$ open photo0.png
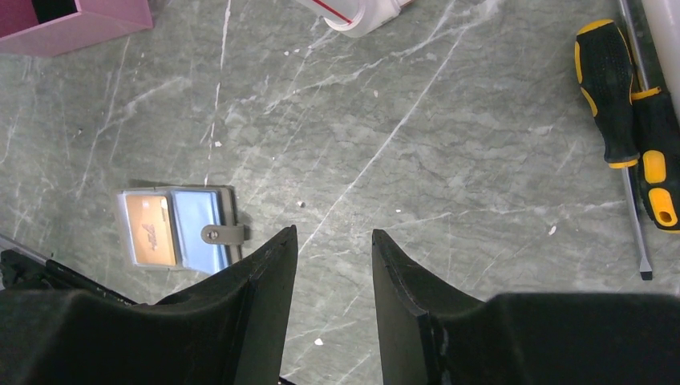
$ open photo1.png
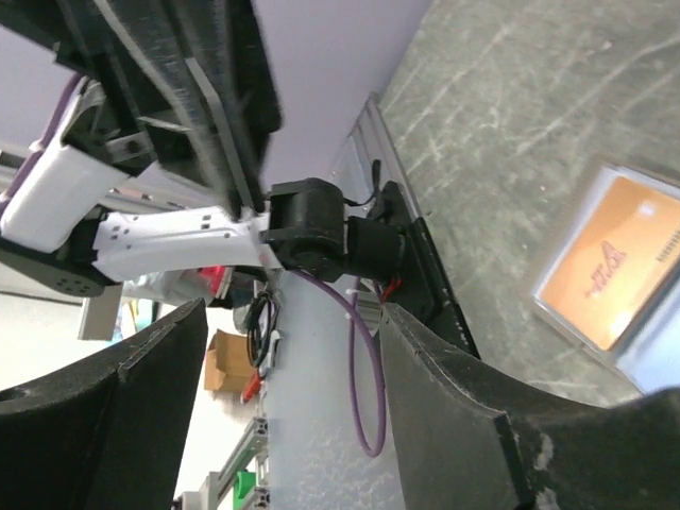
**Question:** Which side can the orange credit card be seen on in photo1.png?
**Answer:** right

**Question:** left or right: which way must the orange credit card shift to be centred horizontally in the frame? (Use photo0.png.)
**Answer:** right

